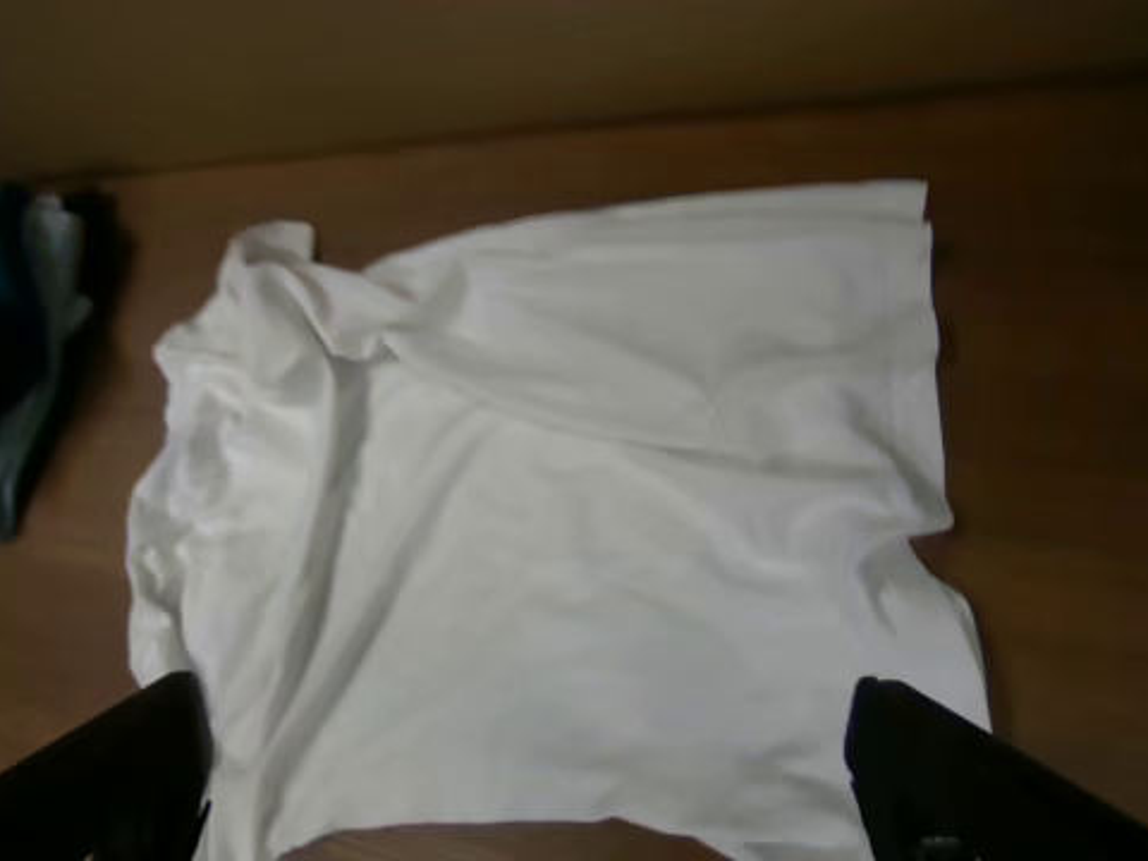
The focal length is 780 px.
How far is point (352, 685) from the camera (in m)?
0.54
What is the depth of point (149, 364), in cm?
68.2
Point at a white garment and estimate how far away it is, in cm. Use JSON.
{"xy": [539, 493], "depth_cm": 52.6}
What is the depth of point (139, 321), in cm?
69.8
